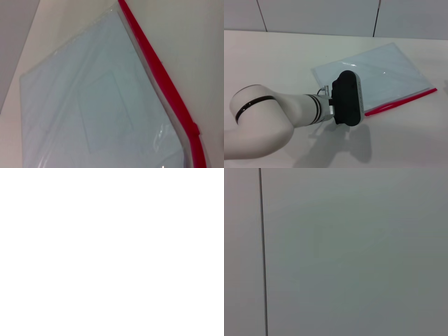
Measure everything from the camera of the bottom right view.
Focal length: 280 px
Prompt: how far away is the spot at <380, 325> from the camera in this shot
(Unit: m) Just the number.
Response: 0.344

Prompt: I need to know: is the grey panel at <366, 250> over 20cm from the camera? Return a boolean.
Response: True

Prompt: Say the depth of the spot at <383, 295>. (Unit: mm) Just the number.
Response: 351

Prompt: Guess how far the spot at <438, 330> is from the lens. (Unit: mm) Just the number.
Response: 328

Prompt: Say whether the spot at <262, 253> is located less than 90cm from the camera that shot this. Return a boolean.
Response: True

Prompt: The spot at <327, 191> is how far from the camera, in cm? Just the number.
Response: 40.7

